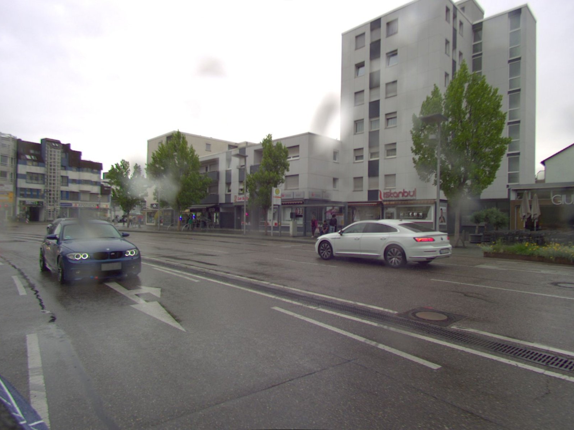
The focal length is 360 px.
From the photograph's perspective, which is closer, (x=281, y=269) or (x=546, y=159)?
(x=281, y=269)

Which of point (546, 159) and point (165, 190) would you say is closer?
point (165, 190)

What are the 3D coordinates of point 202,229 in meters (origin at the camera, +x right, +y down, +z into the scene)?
(-10.62, 1.78, 44.97)

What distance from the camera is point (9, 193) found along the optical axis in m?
48.5

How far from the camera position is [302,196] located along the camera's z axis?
109 ft

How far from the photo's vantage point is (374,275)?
1017 centimetres

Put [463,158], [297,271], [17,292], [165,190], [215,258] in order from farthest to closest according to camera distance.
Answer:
1. [165,190]
2. [463,158]
3. [215,258]
4. [297,271]
5. [17,292]

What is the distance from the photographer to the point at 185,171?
39.4 metres

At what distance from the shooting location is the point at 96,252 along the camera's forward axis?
28.2 feet

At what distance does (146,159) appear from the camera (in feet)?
207

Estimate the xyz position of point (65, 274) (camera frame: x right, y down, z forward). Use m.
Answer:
(-5.11, 1.34, 8.33)

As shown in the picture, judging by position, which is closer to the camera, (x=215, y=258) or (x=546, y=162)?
(x=215, y=258)

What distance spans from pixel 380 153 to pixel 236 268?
84.4ft

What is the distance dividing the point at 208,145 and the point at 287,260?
5068 centimetres

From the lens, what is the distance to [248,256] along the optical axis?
14085 millimetres

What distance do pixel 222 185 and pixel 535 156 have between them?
32557mm

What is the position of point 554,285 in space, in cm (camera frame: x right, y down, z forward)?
(582, 149, 775)

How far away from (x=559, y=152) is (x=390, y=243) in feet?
177

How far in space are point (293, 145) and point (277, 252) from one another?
20.2m

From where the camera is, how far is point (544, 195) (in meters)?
27.0

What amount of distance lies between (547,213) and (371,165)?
627 inches

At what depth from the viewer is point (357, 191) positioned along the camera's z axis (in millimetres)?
35077

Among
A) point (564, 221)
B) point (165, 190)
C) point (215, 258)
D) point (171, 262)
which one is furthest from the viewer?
point (165, 190)
